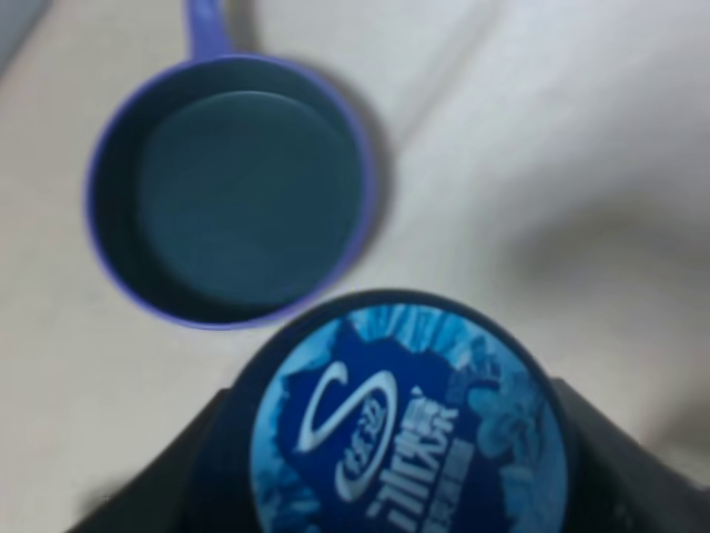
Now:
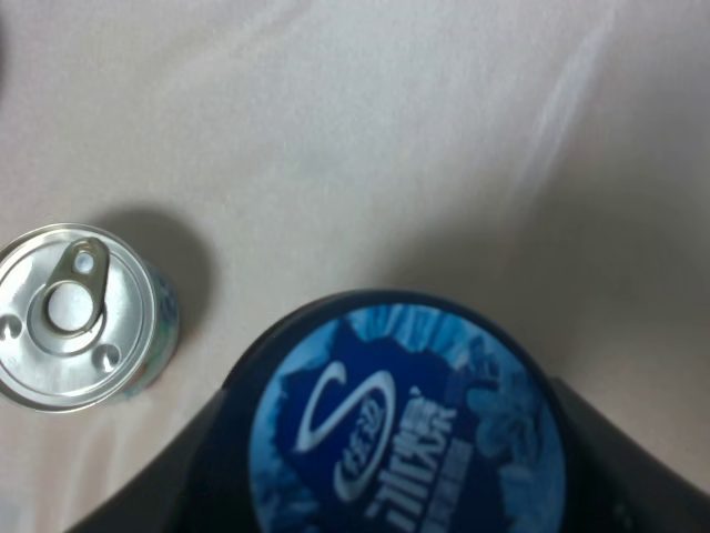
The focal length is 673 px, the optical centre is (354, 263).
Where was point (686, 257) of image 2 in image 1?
out of view
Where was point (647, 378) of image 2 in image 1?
out of view
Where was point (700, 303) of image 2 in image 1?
out of view
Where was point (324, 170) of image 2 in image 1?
[636, 338]
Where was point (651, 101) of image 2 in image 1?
out of view
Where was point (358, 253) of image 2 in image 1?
[654, 411]
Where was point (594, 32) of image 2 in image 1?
out of view
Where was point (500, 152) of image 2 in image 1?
out of view
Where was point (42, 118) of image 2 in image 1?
[420, 249]
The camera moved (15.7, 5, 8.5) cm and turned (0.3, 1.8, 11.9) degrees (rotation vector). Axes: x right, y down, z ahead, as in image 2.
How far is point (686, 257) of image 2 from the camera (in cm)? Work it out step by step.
Match in image 1: out of view, so can't triangulate
Depth ~ 27.0 cm
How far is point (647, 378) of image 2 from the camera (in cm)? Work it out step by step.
Match in image 1: out of view, so can't triangulate
Depth ~ 26.2 cm
